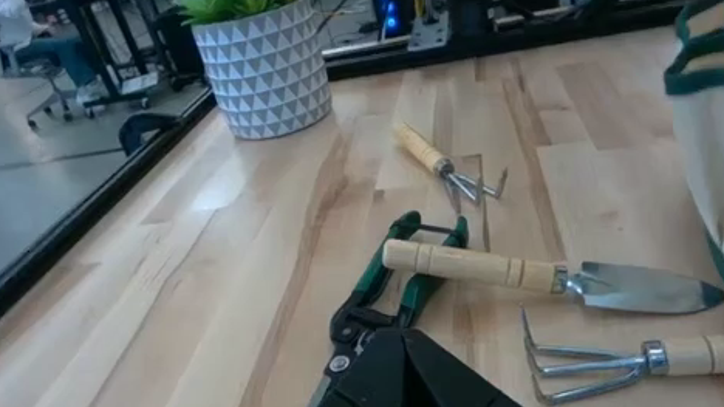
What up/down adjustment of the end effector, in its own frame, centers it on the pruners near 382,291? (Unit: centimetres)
down: 6.6
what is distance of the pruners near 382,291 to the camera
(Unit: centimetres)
30.7
